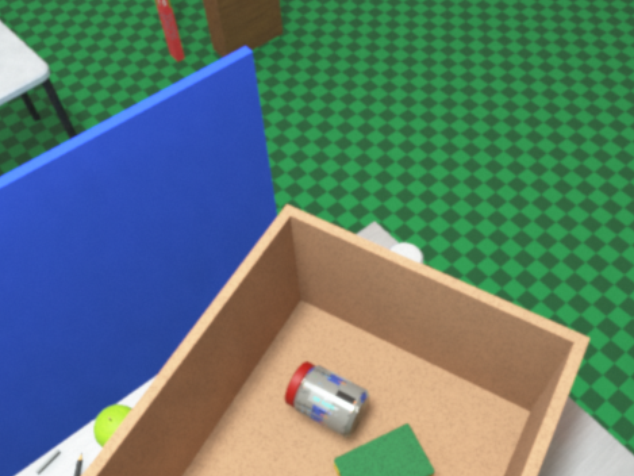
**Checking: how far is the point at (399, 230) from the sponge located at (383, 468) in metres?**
The segment joining the point at (399, 230) and the sponge located at (383, 468) has a length of 1.36 metres.

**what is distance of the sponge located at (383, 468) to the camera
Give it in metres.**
The sponge located at (383, 468) is at a depth of 0.83 metres.

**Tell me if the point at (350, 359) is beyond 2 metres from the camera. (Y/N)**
N

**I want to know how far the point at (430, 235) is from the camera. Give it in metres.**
Along the camera's viewing axis, the point at (430, 235) is 2.12 metres out.

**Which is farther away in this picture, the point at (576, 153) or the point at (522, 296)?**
For the point at (576, 153) versus the point at (522, 296), the deeper object is the point at (576, 153).

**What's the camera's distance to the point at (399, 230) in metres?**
Along the camera's viewing axis, the point at (399, 230) is 2.14 metres out.

